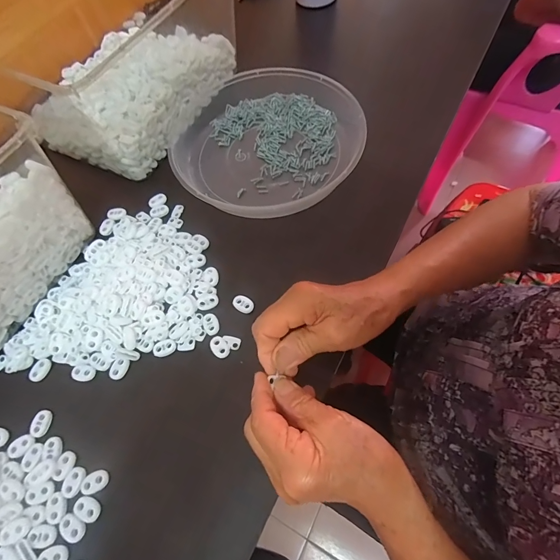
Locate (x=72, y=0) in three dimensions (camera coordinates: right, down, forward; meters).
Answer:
(-0.336, -0.453, 0.541)

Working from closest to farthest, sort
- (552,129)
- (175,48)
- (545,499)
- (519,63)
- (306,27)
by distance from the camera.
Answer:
(545,499), (175,48), (306,27), (519,63), (552,129)

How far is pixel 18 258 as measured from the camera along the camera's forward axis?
32.1cm

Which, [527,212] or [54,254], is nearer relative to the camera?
[527,212]

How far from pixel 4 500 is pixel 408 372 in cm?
41.3

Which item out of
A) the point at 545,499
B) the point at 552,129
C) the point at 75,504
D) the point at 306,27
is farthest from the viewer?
the point at 552,129

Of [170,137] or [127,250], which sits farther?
[170,137]

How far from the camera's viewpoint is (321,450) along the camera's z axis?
0.679 feet

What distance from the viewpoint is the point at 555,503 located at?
0.204m

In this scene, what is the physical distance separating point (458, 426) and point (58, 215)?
1.447 feet

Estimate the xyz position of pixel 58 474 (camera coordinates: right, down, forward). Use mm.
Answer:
(-188, 165, 283)

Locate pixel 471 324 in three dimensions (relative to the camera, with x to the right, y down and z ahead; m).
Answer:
(0.205, 0.048, 0.358)

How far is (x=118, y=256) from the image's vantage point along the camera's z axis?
361 mm

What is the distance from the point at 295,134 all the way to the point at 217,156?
0.357ft

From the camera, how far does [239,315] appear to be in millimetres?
337

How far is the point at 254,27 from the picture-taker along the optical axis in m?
0.647

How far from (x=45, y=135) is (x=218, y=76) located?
9.99 inches

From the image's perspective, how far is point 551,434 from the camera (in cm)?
22.3

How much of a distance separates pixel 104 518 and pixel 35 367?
0.156 m

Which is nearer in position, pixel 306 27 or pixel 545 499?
pixel 545 499

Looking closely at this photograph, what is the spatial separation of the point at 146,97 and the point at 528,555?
535 mm

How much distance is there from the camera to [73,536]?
0.263 meters

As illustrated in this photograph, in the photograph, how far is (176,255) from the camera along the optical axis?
368 millimetres
